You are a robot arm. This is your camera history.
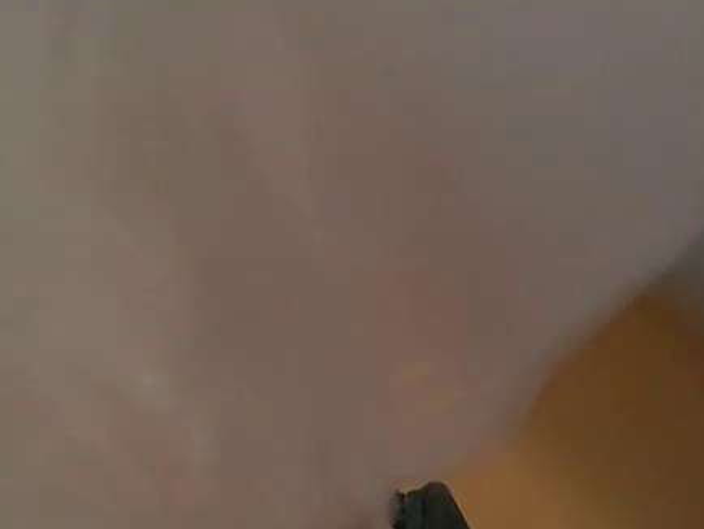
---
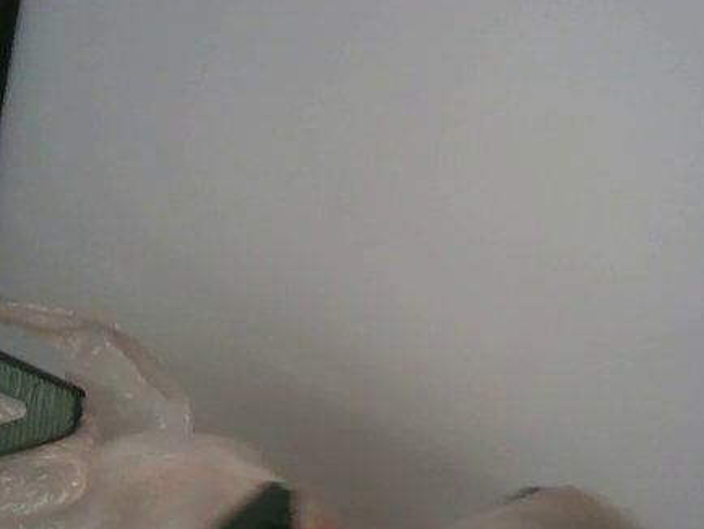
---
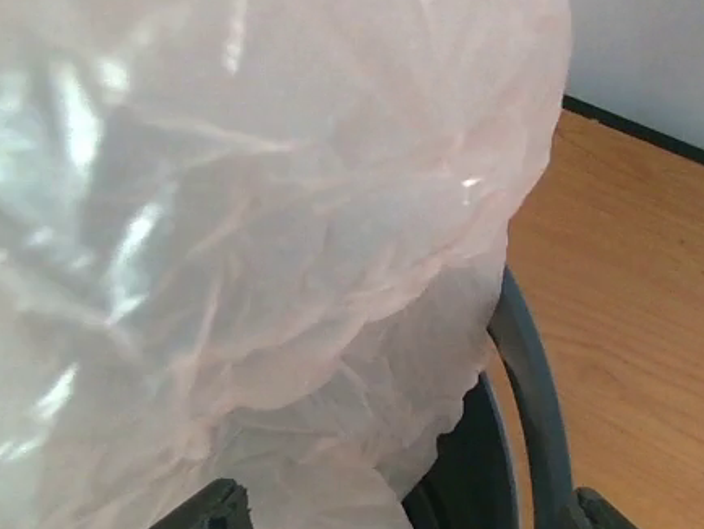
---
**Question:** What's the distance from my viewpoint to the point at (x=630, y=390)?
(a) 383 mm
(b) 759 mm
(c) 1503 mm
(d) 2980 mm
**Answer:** a

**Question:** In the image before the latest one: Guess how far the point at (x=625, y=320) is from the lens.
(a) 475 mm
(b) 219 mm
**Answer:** a

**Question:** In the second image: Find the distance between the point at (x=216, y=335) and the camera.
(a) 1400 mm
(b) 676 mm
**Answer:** b

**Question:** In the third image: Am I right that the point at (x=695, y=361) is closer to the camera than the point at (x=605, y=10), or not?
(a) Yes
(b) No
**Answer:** a

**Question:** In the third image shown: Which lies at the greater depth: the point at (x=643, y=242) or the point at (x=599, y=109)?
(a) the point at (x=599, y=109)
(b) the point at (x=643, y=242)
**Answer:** a

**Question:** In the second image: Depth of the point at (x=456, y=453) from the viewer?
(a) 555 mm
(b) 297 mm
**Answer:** a

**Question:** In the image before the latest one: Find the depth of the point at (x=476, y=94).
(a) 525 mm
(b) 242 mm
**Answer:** a

